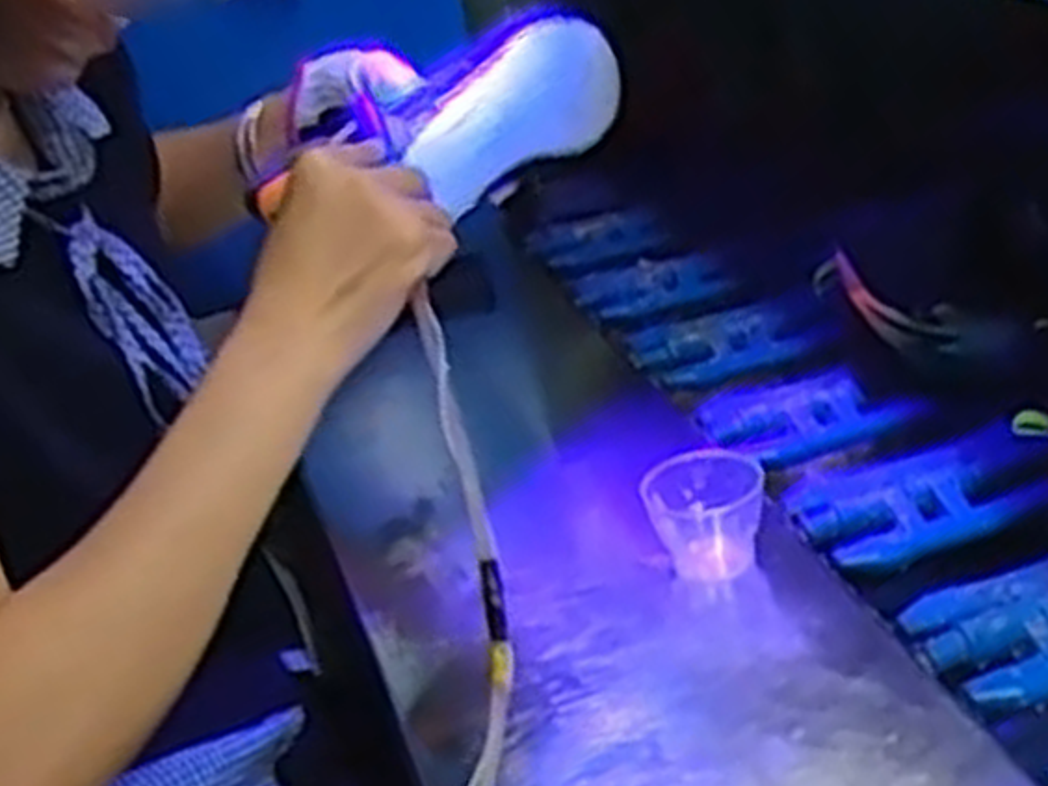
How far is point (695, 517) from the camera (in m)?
0.782
